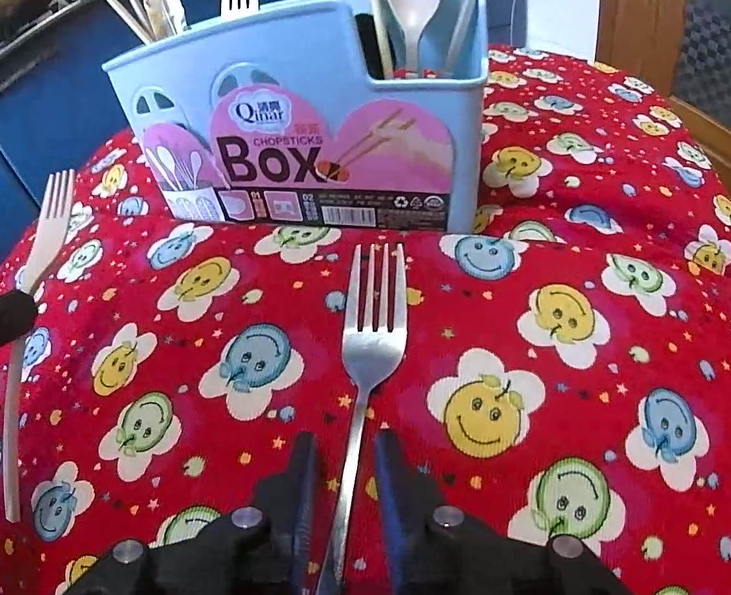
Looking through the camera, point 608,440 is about 109 mm away.
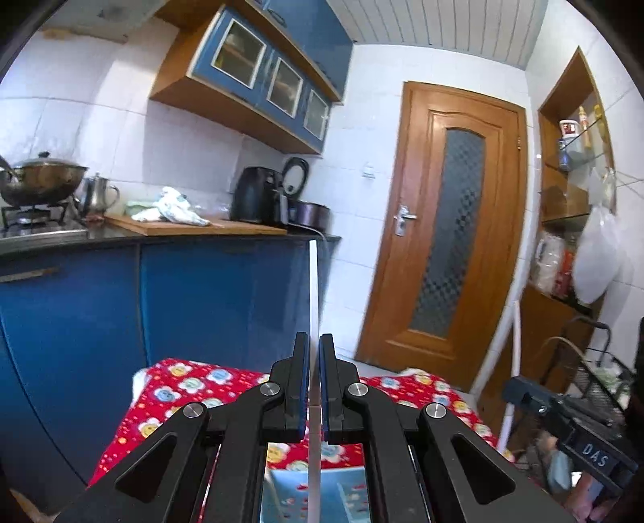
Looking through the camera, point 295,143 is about 1341 mm away.
